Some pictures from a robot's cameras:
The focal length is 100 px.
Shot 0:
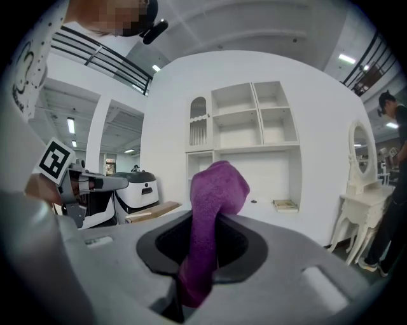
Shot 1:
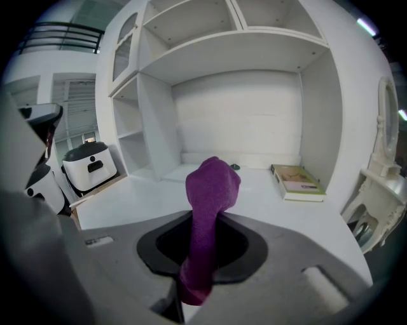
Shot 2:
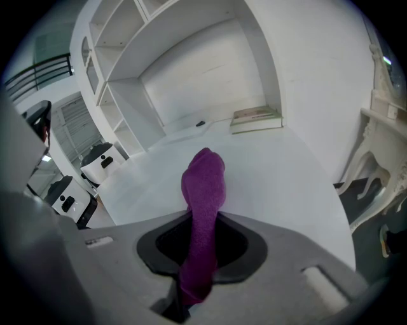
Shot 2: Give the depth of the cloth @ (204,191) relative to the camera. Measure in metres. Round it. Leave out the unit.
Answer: 0.10
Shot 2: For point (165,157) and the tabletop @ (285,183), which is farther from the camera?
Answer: point (165,157)
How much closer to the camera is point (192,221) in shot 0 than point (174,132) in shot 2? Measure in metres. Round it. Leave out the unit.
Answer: 0.56
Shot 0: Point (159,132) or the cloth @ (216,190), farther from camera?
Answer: point (159,132)
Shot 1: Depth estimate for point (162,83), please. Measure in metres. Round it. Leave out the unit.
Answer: 0.38
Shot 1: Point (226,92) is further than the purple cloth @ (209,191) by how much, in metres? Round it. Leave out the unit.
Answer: 0.31
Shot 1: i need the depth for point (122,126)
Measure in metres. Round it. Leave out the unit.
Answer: 0.44
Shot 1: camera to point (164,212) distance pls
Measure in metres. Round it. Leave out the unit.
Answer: 0.26
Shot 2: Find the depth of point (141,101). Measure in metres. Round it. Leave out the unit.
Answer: 0.50
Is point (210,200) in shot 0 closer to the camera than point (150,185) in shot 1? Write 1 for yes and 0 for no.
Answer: 1
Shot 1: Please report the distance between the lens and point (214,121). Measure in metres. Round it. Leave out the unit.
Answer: 0.48
